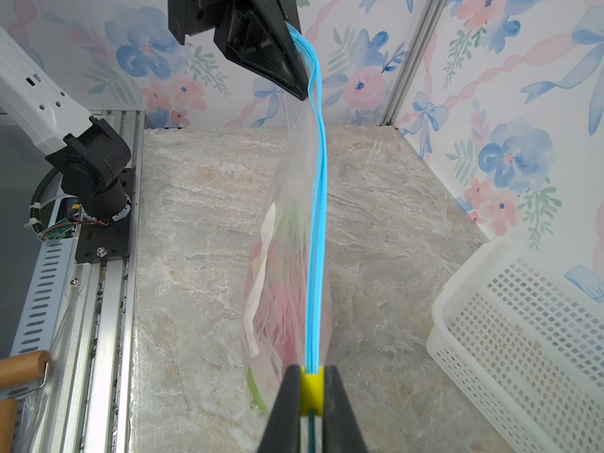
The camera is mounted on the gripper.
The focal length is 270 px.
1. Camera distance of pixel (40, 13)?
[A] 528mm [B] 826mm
[A] 528mm
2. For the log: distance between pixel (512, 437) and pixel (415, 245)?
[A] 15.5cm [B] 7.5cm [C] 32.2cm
[C] 32.2cm
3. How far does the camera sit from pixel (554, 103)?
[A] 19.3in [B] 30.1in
[A] 19.3in
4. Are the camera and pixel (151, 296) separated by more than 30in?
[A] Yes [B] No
[B] No
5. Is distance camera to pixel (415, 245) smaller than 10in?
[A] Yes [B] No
[B] No
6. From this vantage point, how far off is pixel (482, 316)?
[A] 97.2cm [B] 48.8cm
[B] 48.8cm
